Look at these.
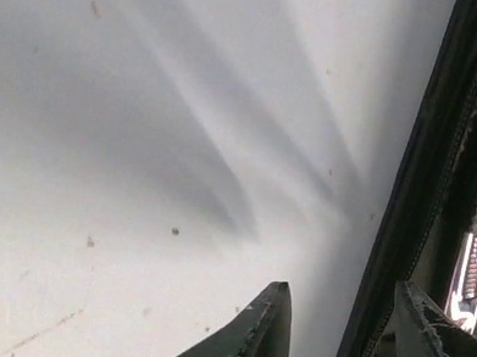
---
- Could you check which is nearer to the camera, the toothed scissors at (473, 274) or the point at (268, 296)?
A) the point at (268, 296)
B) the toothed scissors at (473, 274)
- A
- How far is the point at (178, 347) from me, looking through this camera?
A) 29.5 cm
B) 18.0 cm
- B
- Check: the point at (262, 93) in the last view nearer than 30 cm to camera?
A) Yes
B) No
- A
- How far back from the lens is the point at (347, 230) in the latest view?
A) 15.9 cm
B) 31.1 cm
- A
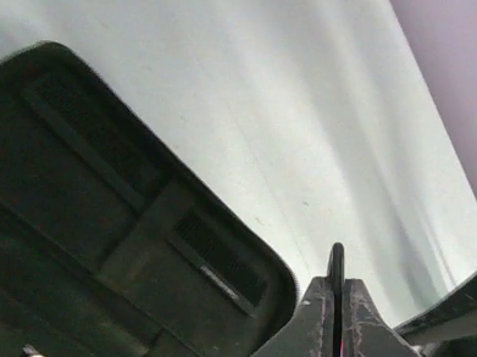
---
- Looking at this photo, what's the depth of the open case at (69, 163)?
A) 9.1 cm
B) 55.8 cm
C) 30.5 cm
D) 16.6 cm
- C
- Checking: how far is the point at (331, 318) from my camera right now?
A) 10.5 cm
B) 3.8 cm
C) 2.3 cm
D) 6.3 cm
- A
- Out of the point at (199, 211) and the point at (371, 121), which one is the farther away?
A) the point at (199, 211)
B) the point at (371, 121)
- B
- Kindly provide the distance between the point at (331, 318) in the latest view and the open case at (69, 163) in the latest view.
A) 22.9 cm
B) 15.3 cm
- A
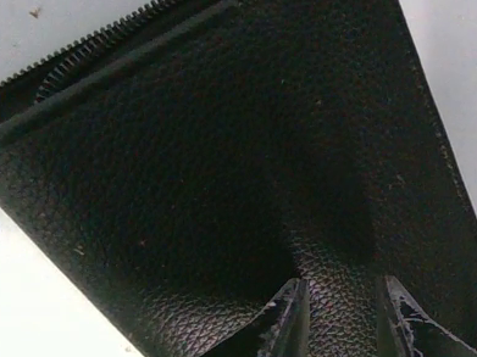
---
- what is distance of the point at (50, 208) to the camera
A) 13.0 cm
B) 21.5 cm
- A
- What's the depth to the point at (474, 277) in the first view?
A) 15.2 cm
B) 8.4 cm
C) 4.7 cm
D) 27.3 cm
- A
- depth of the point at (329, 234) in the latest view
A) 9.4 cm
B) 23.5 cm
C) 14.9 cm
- C
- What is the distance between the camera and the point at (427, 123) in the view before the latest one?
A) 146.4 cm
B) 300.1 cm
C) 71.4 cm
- C
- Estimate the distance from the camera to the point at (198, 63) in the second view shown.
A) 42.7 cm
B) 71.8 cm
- A
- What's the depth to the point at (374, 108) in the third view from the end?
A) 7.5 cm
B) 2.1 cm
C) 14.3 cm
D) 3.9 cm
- C
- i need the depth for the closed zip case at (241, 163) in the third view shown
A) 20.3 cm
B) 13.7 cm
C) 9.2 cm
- B
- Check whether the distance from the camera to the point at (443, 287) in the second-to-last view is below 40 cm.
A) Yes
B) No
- B
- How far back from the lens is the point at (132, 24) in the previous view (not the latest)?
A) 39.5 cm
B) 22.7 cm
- A
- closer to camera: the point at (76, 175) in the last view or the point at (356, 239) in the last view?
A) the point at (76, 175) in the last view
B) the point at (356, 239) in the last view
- A
